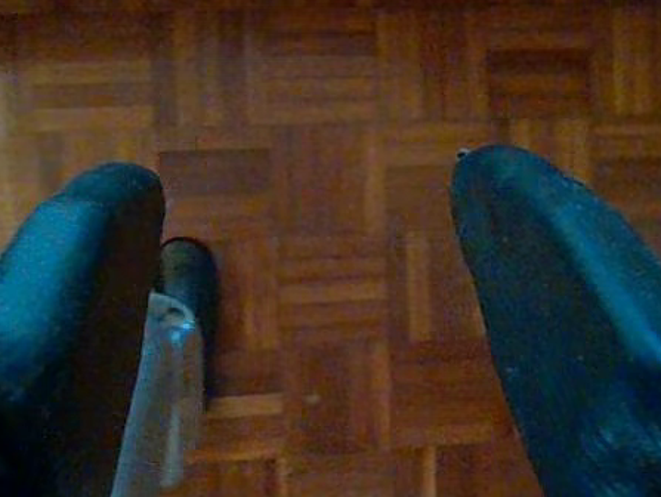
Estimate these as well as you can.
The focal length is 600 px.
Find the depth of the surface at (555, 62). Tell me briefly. Approximately 71.9 centimeters.
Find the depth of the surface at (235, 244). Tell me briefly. Approximately 67.4 centimeters.
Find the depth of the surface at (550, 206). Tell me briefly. Approximately 7.2 centimeters.
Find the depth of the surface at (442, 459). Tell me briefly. Approximately 71.6 centimeters.
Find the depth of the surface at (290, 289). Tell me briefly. Approximately 68.4 centimeters.
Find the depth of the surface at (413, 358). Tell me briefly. Approximately 70.7 centimeters.
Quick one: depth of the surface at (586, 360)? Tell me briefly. I'd say 6.4 centimeters.
